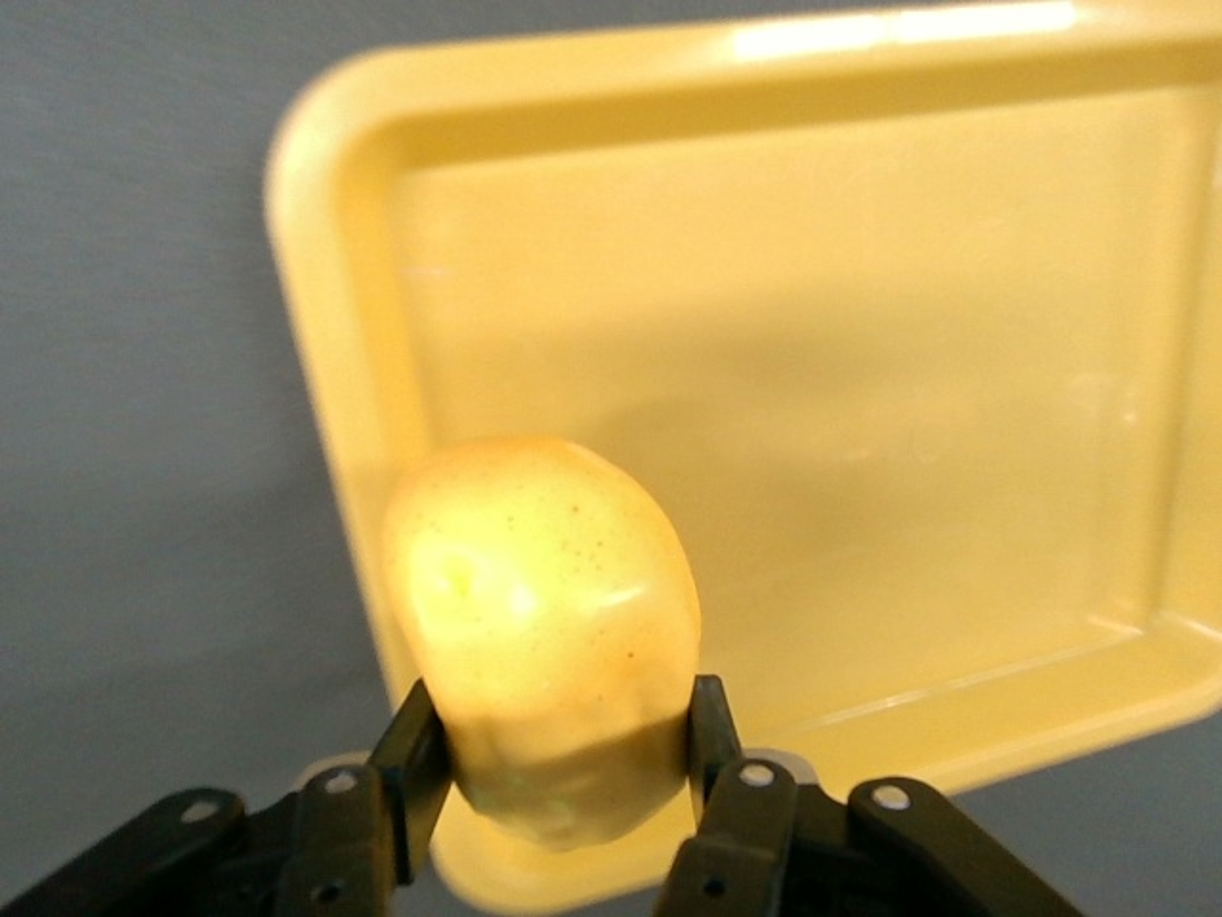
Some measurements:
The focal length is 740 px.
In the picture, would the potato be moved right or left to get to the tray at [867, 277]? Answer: Right.
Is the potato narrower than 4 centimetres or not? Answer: Nope.
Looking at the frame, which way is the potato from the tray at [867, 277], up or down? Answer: Down.
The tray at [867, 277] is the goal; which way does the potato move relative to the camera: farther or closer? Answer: Farther.
